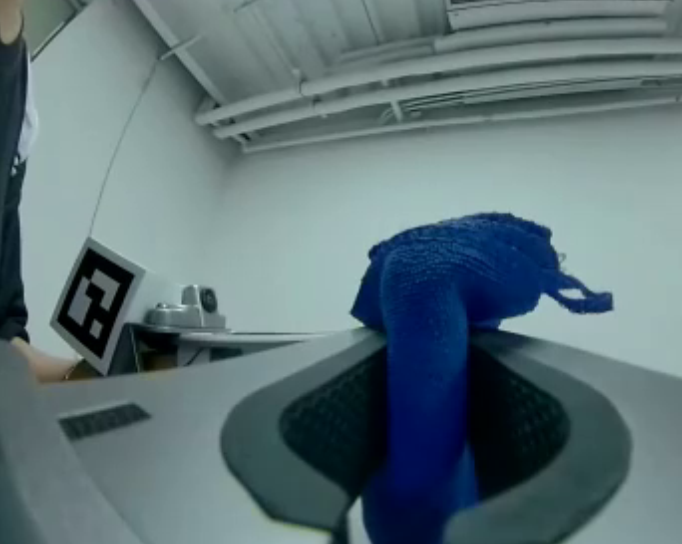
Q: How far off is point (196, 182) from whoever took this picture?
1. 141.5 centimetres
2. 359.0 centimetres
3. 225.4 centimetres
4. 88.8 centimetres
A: 3
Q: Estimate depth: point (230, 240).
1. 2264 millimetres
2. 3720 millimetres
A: 1
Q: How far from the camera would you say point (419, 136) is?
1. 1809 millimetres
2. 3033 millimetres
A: 1
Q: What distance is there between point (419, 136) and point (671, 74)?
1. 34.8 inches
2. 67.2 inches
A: 2
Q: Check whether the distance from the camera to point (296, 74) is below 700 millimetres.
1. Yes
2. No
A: 2
